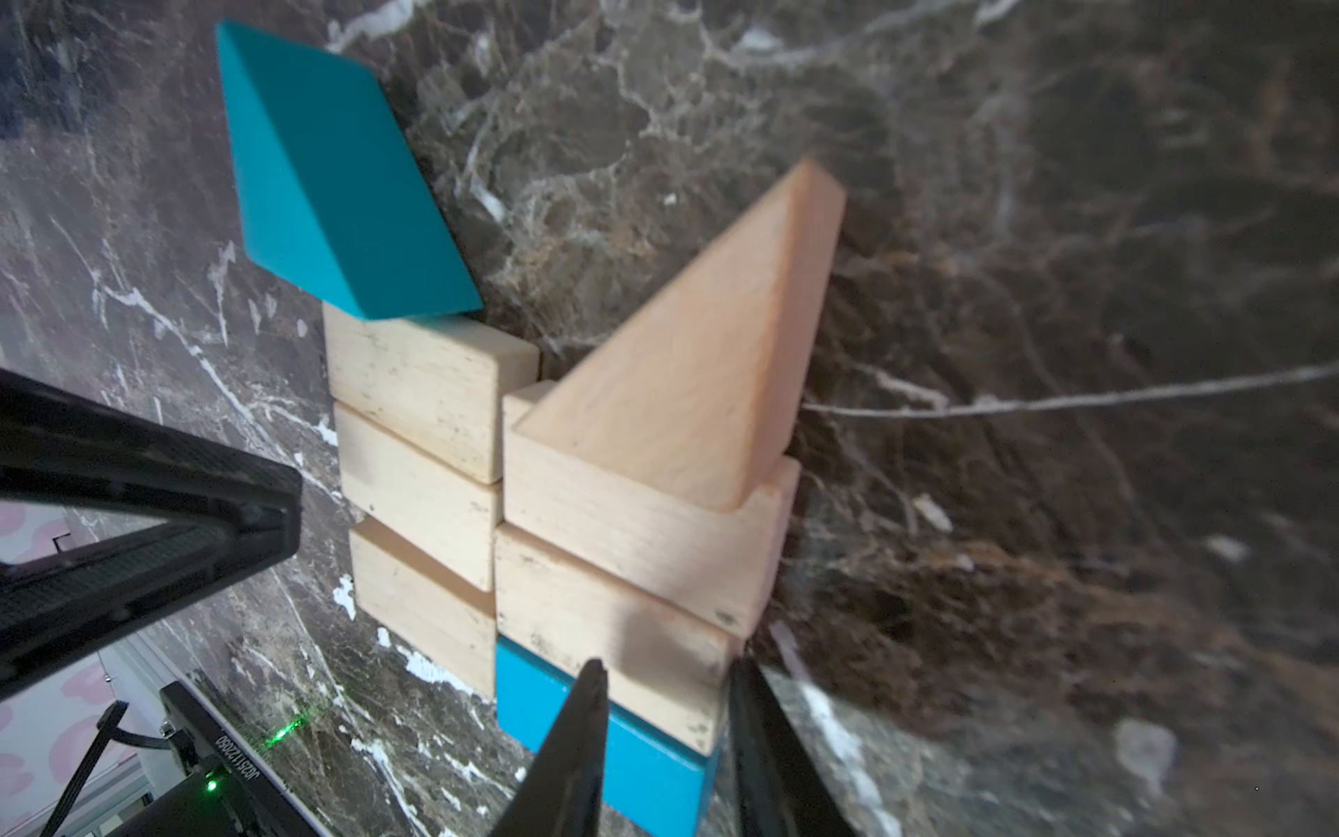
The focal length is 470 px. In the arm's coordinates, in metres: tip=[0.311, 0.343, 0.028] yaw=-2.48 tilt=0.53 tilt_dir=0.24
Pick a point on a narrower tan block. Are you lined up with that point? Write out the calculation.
Narrower tan block: pixel (415, 597)
Going straight down, the gripper lands at: (669, 684)
Offset right in the image ≈ -0.081 m
Offset up in the image ≈ -0.007 m (measured in the arm's xy plane; from this camera angle, the point appears above the landing spot)
Image right, in the arm's axes = (cos(yaw), sin(yaw)) = (cos(-2.48), sin(-2.48)) = (-0.789, -0.614)
Image up, in the arm's axes = (-sin(yaw), cos(yaw)) = (0.614, -0.789)
Move = offset right * image right + offset up * image up = -0.081 * (-0.789, -0.614) + (-0.007) * (0.614, -0.789) = (0.060, 0.055) m
New position = tip + move = (0.311, 0.343) + (0.060, 0.055) = (0.371, 0.398) m
Distance to move = sqrt(0.060^2 + 0.055^2) = 0.081 m
Lined up (within 0.02 m)? 0.081 >= 0.02, so no
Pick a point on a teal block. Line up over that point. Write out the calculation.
Teal block: pixel (341, 219)
Going straight down, the gripper lands at: (669, 684)
Offset right in the image ≈ -0.065 m
Offset up in the image ≈ 0.085 m
Image right, in the arm's axes = (cos(yaw), sin(yaw)) = (cos(-2.48), sin(-2.48)) = (-0.789, -0.614)
Image up, in the arm's axes = (-sin(yaw), cos(yaw)) = (0.614, -0.789)
Move = offset right * image right + offset up * image up = -0.065 * (-0.789, -0.614) + 0.085 * (0.614, -0.789) = (0.103, -0.027) m
New position = tip + move = (0.311, 0.343) + (0.103, -0.027) = (0.414, 0.316) m
Distance to move = sqrt(0.103^2 + (-0.027)^2) = 0.106 m
Lined up before the move (within 0.02 m)? 0.106 >= 0.02, so no
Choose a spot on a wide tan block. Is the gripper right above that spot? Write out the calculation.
Wide tan block: pixel (699, 556)
Going straight down, the gripper lands at: (669, 684)
Offset right in the image ≈ 0.006 m
Offset up in the image ≈ 0.029 m
Image right, in the arm's axes = (cos(yaw), sin(yaw)) = (cos(-2.48), sin(-2.48)) = (-0.789, -0.614)
Image up, in the arm's axes = (-sin(yaw), cos(yaw)) = (0.614, -0.789)
Move = offset right * image right + offset up * image up = 0.006 * (-0.789, -0.614) + 0.029 * (0.614, -0.789) = (0.013, -0.027) m
New position = tip + move = (0.311, 0.343) + (0.013, -0.027) = (0.324, 0.316) m
Distance to move = sqrt(0.013^2 + (-0.027)^2) = 0.030 m
Lined up (within 0.02 m)? 0.030 >= 0.02, so no
